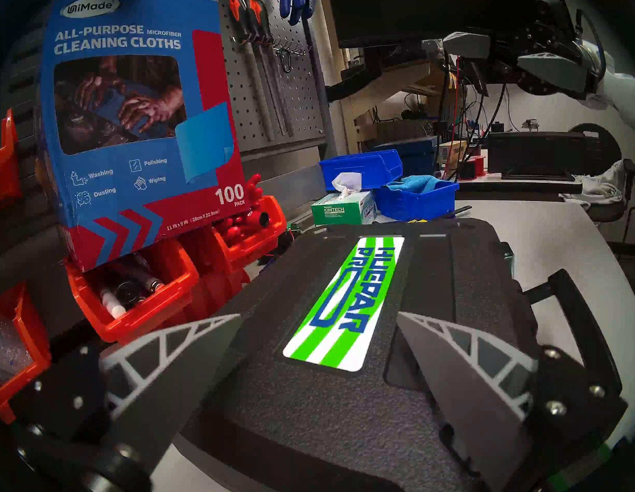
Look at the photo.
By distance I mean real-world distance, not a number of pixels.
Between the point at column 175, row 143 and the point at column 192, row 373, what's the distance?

213 millimeters.

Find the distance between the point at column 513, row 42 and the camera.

204 millimeters.

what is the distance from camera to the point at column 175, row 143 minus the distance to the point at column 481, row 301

89 millimeters.

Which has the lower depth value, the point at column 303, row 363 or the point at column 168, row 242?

The point at column 303, row 363.

